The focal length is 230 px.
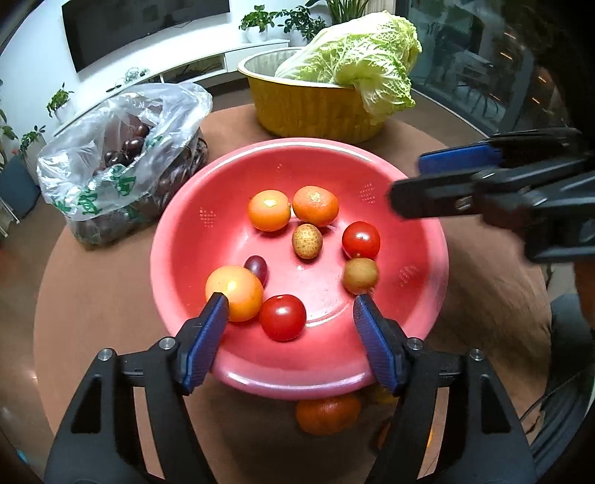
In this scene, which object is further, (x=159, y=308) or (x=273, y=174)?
(x=273, y=174)

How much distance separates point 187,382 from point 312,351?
8.1cm

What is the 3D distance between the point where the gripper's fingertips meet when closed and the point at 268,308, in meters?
0.019

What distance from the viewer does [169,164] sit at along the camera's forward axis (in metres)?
0.201

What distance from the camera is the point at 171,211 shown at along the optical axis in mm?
151

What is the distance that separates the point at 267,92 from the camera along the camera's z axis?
0.238 m

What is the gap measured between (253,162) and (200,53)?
194.1 centimetres

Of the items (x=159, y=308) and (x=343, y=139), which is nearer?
(x=159, y=308)

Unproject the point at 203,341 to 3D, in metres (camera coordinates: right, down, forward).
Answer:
(-0.035, 0.041, 0.080)

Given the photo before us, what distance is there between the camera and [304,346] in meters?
0.134

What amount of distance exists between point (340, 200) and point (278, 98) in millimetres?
148

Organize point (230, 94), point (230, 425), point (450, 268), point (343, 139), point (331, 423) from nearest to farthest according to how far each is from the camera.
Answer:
point (331, 423)
point (230, 425)
point (450, 268)
point (343, 139)
point (230, 94)

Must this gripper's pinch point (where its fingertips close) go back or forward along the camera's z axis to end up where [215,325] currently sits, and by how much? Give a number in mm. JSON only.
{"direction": "back", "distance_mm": 35}

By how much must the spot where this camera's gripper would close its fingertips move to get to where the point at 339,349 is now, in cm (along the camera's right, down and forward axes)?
(2.8, 2.8, -1.4)

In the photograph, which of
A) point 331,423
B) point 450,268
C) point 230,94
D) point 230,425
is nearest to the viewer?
point 331,423

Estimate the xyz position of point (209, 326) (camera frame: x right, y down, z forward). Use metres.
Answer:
(-0.035, 0.037, 0.088)

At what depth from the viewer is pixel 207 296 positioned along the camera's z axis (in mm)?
133

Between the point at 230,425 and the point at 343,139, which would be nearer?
the point at 230,425

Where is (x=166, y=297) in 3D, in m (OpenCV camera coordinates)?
(-0.070, 0.033, 0.114)

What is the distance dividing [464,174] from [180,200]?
0.570ft

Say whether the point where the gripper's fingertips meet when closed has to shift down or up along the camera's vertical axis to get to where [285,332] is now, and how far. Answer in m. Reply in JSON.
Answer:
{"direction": "down", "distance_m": 0.024}

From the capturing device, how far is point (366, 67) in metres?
0.156

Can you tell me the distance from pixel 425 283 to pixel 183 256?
155mm

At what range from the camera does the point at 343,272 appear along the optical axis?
163 mm

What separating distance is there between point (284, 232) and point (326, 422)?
0.154 m

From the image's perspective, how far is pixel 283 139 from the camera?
0.194 meters

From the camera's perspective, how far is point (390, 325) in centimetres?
8.6
